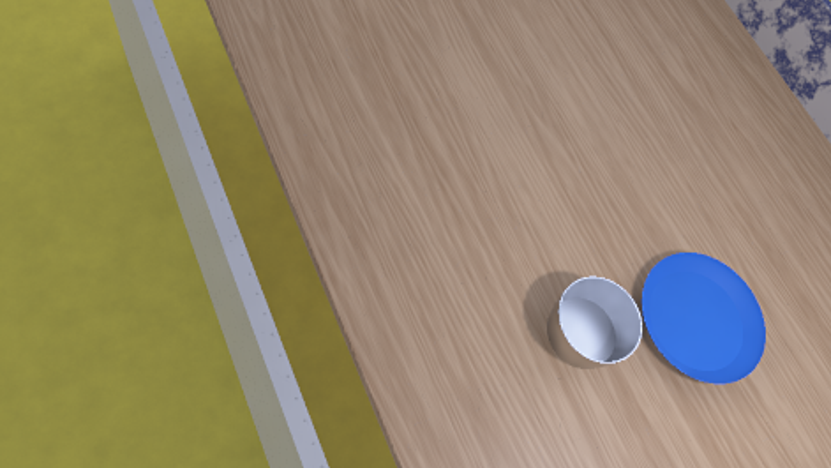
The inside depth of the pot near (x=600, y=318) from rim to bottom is 7.6 cm.
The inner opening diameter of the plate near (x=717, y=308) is 24.4 cm.
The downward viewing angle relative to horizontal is 63 degrees.
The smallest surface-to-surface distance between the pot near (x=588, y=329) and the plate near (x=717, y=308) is 4.1 cm.
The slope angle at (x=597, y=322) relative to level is 0 degrees.
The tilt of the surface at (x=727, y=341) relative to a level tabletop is 0 degrees.
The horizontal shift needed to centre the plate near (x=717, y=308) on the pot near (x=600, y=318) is 23.3 cm.
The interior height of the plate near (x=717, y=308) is 2.6 cm.
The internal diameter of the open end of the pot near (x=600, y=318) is 14.2 cm.
